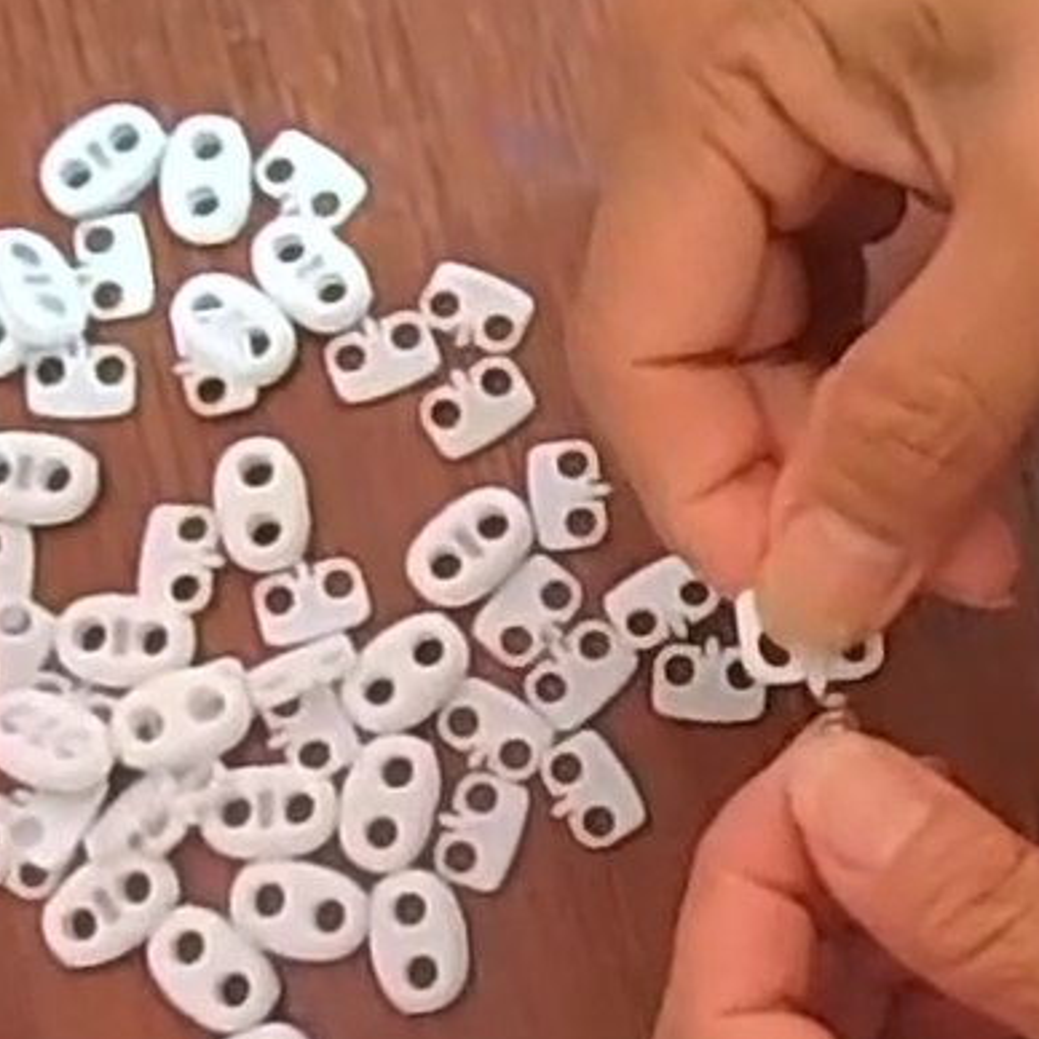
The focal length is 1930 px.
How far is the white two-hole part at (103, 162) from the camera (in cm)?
33.5
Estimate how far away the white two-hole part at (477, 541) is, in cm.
32.3
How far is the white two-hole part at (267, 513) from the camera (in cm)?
32.4
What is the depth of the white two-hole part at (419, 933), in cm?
31.1
